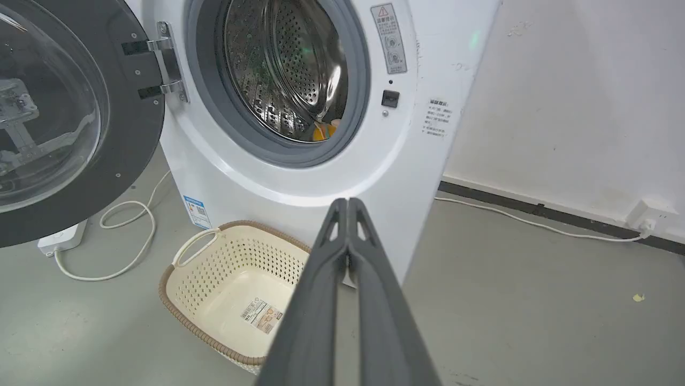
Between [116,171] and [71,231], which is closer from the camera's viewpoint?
[116,171]

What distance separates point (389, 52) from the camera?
332mm

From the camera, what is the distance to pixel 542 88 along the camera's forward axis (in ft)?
2.274

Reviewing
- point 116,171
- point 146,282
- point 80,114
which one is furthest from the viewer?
point 146,282

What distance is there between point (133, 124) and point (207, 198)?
0.791ft

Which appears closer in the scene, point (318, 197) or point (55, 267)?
point (318, 197)

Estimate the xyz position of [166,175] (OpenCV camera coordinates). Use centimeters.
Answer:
(-66.6, -5.9, 98.6)

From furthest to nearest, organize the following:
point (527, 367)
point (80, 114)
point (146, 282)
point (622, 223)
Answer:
point (622, 223)
point (146, 282)
point (527, 367)
point (80, 114)

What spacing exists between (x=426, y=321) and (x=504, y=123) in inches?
23.97

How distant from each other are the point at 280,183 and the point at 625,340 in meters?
0.876

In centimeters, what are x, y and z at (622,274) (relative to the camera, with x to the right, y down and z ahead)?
(81.7, 24.1, 71.8)

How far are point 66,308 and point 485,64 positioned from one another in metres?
1.216

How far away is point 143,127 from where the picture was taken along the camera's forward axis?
0.468 metres

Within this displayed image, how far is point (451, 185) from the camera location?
37.52 inches

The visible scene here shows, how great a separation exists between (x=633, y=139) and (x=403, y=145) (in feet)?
2.548

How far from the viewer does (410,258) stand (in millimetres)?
495

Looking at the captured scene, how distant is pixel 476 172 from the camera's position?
2.930 feet

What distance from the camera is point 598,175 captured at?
753mm

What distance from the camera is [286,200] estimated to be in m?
0.545

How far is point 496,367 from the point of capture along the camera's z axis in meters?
0.529

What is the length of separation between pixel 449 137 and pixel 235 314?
1.865ft

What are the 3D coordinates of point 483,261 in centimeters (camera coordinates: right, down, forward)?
(40.7, 20.2, 74.4)
